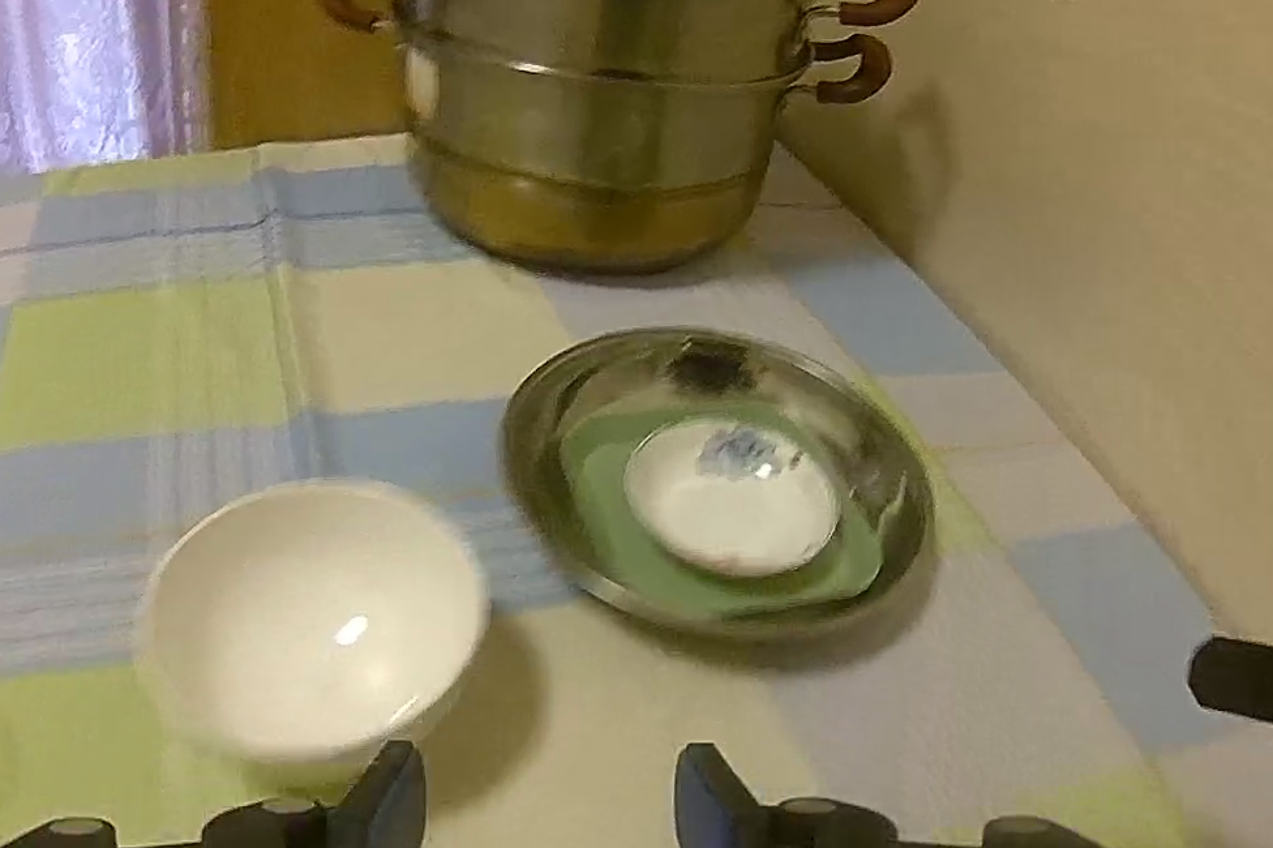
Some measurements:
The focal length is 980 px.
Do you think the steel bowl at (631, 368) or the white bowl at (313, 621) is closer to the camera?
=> white bowl
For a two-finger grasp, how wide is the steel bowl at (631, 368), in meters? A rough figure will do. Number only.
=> 0.21
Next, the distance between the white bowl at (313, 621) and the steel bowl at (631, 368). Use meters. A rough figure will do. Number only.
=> 0.22
